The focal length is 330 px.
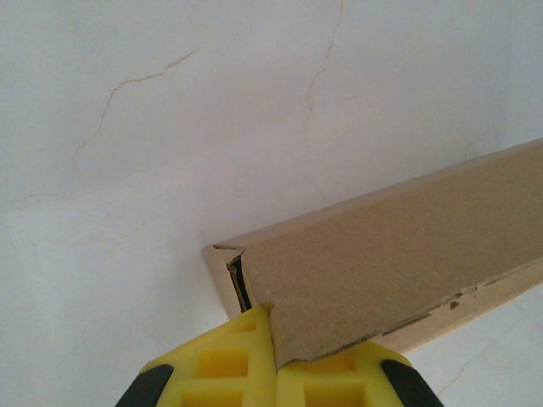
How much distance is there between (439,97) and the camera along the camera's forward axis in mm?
323

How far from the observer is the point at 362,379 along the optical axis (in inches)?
2.31

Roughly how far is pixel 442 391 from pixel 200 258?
241 millimetres

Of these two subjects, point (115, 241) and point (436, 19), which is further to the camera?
point (436, 19)

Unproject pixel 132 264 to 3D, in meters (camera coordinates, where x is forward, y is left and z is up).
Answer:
(0.241, 0.101, -0.045)

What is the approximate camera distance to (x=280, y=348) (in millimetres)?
70

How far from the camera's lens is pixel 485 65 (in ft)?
1.122

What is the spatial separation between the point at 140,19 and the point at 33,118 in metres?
0.111

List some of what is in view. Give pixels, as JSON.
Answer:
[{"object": "lid panel", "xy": [399, 254]}]

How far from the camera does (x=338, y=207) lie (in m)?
0.276

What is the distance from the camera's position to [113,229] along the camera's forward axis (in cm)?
24.1

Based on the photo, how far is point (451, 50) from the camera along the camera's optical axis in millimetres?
334

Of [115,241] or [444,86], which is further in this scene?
[444,86]

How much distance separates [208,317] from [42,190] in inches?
5.87

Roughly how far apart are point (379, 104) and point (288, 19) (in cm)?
11.3

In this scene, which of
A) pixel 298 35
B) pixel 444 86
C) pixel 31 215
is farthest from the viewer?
pixel 444 86

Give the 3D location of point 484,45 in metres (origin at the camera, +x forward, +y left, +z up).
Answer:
(0.345, -0.223, 0.165)

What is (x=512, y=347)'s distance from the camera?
313mm
